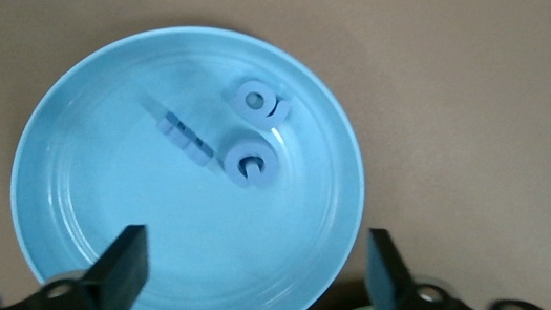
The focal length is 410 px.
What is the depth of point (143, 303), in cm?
25.4
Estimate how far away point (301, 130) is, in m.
0.248
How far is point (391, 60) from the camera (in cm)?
25.6
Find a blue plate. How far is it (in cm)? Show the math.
Pixel: (103, 157)
Edges: (11, 185), (363, 185)
Span in pixels = 363 - 11 = 352 px
Physical span ≈ 19.3 cm
Depth = focal length × physical span / span in pixels = 410 × 19.3 / 352 = 22.5 cm
